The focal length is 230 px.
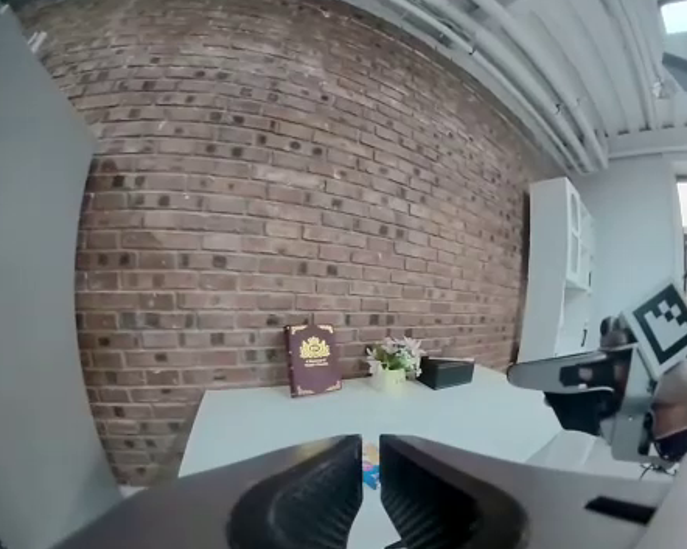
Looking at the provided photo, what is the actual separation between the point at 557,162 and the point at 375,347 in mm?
2646

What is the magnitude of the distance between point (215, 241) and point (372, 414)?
0.70 metres

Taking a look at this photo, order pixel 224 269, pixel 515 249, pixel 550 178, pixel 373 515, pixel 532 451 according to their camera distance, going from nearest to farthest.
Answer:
pixel 373 515
pixel 532 451
pixel 224 269
pixel 515 249
pixel 550 178

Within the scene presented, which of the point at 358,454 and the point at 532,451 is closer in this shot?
the point at 358,454

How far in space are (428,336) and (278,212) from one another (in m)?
0.81

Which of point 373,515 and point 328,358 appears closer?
point 373,515

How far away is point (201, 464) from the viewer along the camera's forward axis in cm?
33.1

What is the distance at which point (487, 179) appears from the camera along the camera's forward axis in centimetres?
121.3

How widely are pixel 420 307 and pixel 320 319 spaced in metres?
0.46

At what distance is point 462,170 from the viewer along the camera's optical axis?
1125 mm

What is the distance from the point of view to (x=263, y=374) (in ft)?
2.39

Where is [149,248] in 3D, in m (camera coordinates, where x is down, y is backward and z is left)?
(-0.099, -0.616, 0.581)

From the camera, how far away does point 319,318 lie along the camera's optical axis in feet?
2.67

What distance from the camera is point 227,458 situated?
364mm

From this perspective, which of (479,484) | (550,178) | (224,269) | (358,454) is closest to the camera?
(479,484)

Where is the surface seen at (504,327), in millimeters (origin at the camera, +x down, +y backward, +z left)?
(309, -1266, -1023)

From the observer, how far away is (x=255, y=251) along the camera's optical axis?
742 mm

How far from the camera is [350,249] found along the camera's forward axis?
87.0 cm

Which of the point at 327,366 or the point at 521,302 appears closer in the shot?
the point at 327,366

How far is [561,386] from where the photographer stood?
0.489 ft

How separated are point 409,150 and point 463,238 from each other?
0.50m

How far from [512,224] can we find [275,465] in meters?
1.71

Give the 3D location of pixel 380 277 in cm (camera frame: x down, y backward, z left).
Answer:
(1.1, -91.6, -14.3)
